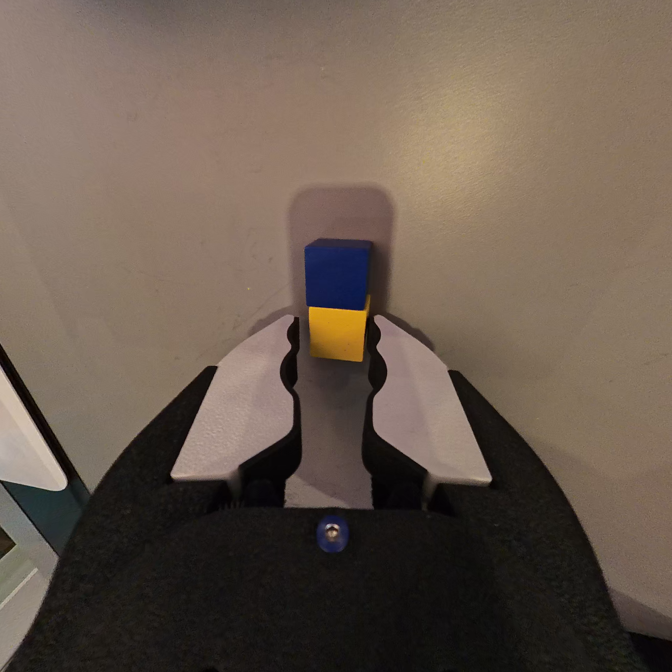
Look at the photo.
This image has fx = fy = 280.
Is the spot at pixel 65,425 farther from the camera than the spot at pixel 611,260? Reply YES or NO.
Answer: YES
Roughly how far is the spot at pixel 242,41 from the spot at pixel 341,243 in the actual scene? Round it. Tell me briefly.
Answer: 0.08m or so.
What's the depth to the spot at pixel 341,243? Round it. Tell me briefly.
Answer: It's 0.12m away.
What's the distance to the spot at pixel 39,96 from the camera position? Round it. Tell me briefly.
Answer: Close to 0.13m.
